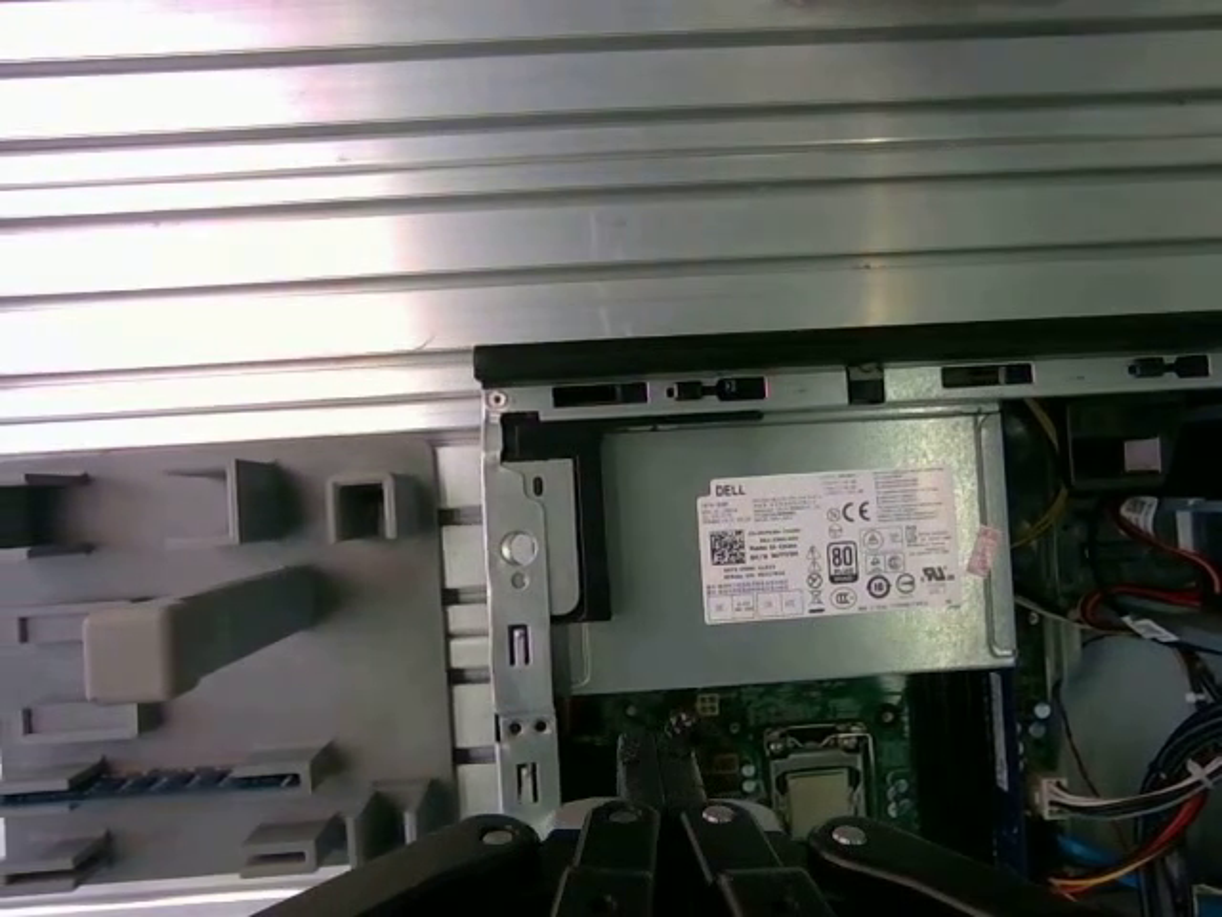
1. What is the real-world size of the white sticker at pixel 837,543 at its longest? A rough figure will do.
close to 3 in
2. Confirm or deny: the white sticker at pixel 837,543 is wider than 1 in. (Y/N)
Y
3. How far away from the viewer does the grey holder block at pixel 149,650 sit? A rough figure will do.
I'd estimate 9 in.
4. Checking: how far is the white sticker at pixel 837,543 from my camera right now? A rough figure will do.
9 in from the camera.
